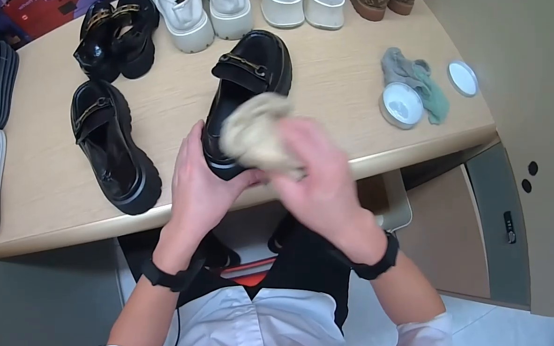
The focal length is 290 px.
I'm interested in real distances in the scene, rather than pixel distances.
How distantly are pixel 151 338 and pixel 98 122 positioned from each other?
33.4cm

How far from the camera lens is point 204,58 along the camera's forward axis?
1.651ft

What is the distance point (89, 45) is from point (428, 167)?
975 mm

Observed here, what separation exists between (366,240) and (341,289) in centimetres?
30.2

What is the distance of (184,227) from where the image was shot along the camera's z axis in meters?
0.35

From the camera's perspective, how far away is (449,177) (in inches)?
33.26

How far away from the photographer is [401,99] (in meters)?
0.49

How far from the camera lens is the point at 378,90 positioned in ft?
1.66

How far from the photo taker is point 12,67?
18.27 inches

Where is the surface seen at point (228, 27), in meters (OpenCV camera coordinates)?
(-0.080, -0.277, 0.493)

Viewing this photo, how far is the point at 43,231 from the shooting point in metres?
0.41

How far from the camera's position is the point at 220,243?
104.1 centimetres

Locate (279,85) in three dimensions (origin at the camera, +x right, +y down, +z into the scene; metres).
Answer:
(0.007, -0.138, 0.442)

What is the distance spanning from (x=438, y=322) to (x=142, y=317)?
420 millimetres

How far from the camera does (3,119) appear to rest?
438 mm

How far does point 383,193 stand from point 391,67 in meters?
0.75

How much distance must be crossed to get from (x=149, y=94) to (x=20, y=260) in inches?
17.95

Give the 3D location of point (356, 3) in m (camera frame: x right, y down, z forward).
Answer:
(0.196, -0.369, 0.547)
